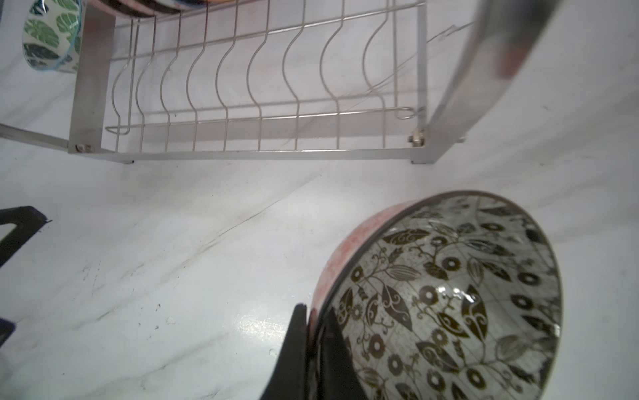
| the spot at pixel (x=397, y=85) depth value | 21.6 cm |
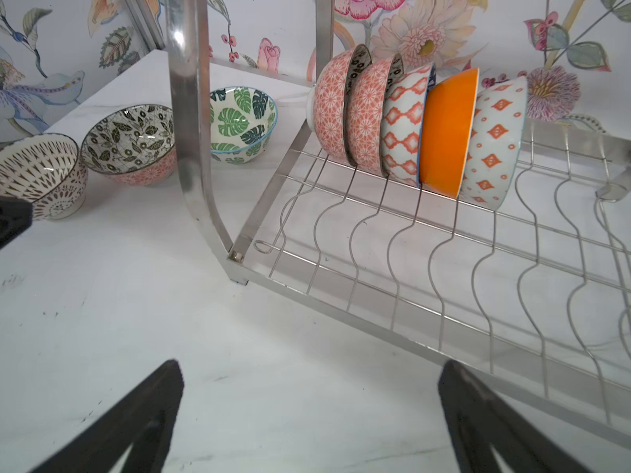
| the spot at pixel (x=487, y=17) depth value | 34.7 cm |
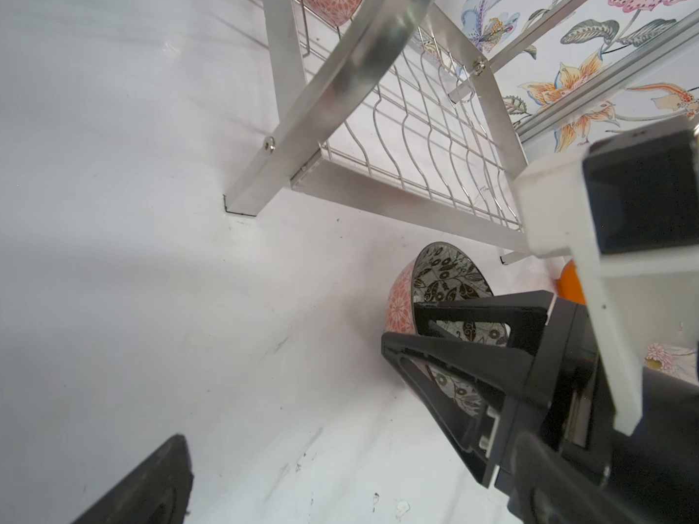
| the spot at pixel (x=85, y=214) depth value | 15.1 cm |
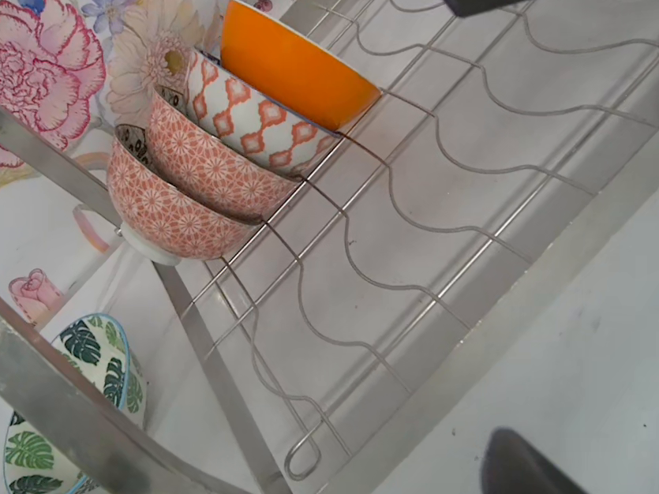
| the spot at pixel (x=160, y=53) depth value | 48.6 cm |
